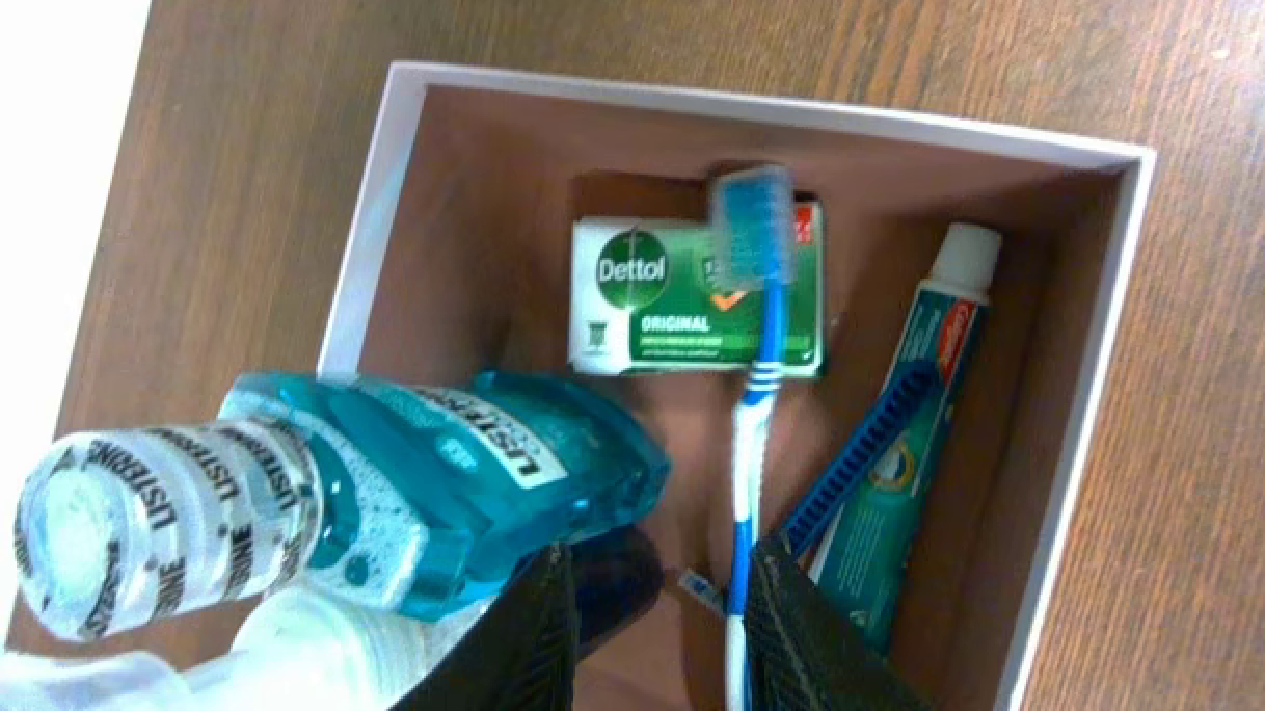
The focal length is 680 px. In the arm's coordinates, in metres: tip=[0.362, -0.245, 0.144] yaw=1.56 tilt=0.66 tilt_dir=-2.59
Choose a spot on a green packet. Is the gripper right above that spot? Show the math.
Green packet: pixel (653, 319)
Spot straight below the gripper: (822, 475)
Error right in the image ≈ -0.052 m
Error up in the image ≈ 0.050 m
Image right, in the arm's axes = (cos(yaw), sin(yaw)) = (cos(1.56), sin(1.56)) = (0.011, 1.000)
Image up, in the arm's axes = (-sin(yaw), cos(yaw)) = (-1.000, 0.011)
Move = error right × image right + error up × image up = -0.052 × (0.011, 1.000) + 0.050 × (-1.000, 0.011) = (-0.051, -0.051) m
Goal = tip + move = (0.362, -0.245) + (-0.051, -0.051) = (0.311, -0.296) m
Length of the move = √((-0.051)² + (-0.051)²) = 0.072 m
Lined up (within 0.02 m)? 0.072 ≥ 0.02, so no
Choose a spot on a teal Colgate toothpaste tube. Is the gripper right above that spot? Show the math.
Teal Colgate toothpaste tube: pixel (860, 558)
Spot straight below the gripper: (822, 475)
Error right in the image ≈ 0.012 m
Error up in the image ≈ -0.026 m
Image right, in the arm's axes = (cos(yaw), sin(yaw)) = (cos(1.56), sin(1.56)) = (0.011, 1.000)
Image up, in the arm's axes = (-sin(yaw), cos(yaw)) = (-1.000, 0.011)
Move = error right × image right + error up × image up = 0.012 × (0.011, 1.000) + (-0.026) × (-1.000, 0.011) = (0.026, 0.012) m
Goal = tip + move = (0.362, -0.245) + (0.026, 0.012) = (0.388, -0.233) m
Length of the move = √(0.026² + 0.012²) = 0.029 m
Lined up (within 0.02 m)? 0.029 ≥ 0.02, so no
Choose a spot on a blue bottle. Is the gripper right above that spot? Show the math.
Blue bottle: pixel (370, 485)
Spot straight below the gripper: (822, 475)
Error right in the image ≈ -0.068 m
Error up in the image ≈ 0.007 m
Image right, in the arm's axes = (cos(yaw), sin(yaw)) = (cos(1.56), sin(1.56)) = (0.011, 1.000)
Image up, in the arm's axes = (-sin(yaw), cos(yaw)) = (-1.000, 0.011)
Move = error right × image right + error up × image up = -0.068 × (0.011, 1.000) + 0.007 × (-1.000, 0.011) = (-0.008, -0.068) m
Goal = tip + move = (0.362, -0.245) + (-0.008, -0.068) = (0.354, -0.313) m
Length of the move = √((-0.008)² + (-0.068)²) = 0.068 m
Lined up (within 0.02 m)? 0.068 ≥ 0.02, so no
